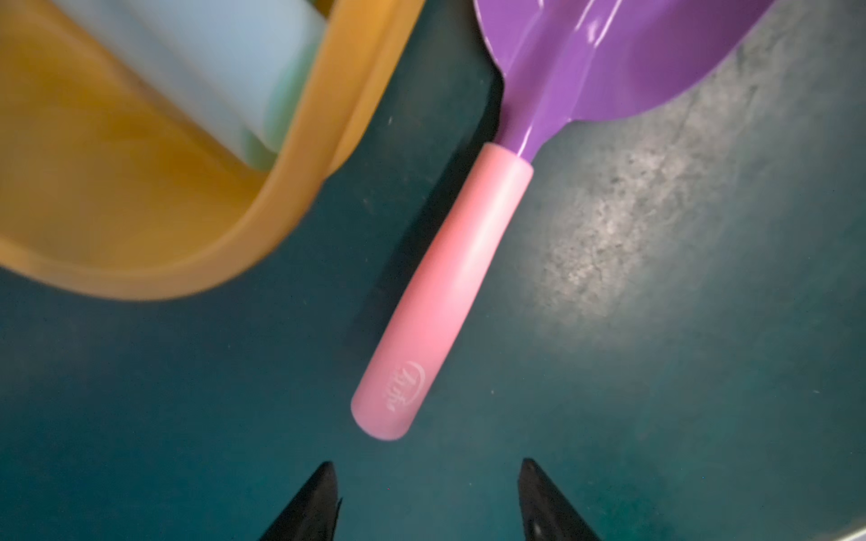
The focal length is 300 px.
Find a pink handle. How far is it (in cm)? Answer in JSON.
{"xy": [428, 318], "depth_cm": 9.4}
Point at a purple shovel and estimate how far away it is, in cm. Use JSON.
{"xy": [591, 59], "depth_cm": 8.1}
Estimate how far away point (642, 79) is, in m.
0.08
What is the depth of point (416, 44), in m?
0.09
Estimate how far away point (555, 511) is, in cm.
6.9
